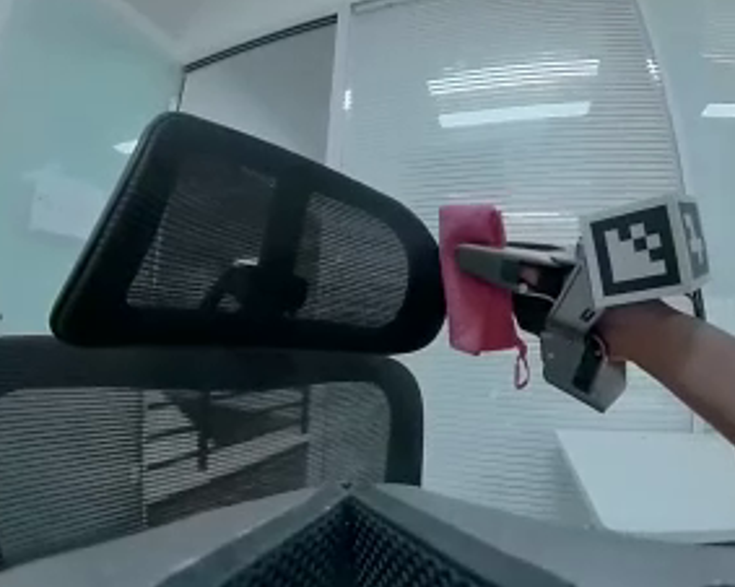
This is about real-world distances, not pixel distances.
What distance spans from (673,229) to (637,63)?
1269 millimetres

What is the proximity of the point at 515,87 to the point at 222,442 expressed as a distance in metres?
1.316

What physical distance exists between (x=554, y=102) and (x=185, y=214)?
4.120 ft

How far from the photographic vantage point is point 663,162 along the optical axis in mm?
986

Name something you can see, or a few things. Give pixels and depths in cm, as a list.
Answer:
- headrest (261, 237): 29.3 cm
- cloth (471, 289): 35.2 cm

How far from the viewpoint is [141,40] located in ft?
4.841

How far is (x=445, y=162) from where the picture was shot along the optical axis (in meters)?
1.217

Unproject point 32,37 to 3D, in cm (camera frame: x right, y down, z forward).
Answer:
(-122.8, -95.0, 100.3)

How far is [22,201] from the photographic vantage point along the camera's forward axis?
1.060 metres

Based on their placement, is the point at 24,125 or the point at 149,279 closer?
the point at 149,279

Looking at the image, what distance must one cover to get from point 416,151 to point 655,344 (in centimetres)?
112.3

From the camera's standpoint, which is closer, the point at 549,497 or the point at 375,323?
the point at 375,323

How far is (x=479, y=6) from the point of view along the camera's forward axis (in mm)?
1225

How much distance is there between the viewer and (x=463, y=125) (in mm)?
1208

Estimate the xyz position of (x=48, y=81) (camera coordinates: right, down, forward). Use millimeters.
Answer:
(-1187, -795, 1096)

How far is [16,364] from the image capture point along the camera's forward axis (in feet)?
0.704

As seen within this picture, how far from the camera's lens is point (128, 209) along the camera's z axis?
205 millimetres

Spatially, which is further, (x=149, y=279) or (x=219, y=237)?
(x=219, y=237)
